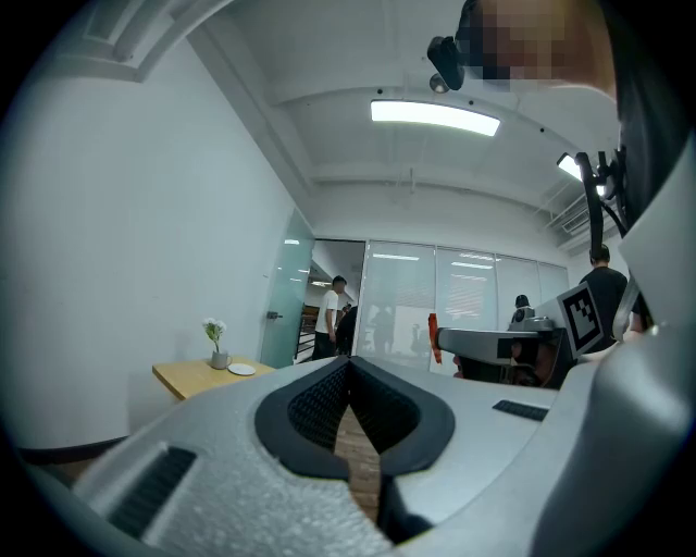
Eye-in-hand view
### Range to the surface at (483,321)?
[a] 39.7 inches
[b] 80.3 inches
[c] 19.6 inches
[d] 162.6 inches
b

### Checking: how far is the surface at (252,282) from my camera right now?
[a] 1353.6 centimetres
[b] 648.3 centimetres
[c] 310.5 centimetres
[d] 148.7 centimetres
d

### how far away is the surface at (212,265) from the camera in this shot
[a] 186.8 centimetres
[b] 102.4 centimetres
b

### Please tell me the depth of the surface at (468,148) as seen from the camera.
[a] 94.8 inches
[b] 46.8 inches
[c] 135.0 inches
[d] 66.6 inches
d

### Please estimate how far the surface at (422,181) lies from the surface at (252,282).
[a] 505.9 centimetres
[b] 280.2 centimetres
b

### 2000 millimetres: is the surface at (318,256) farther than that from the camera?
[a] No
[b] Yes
b

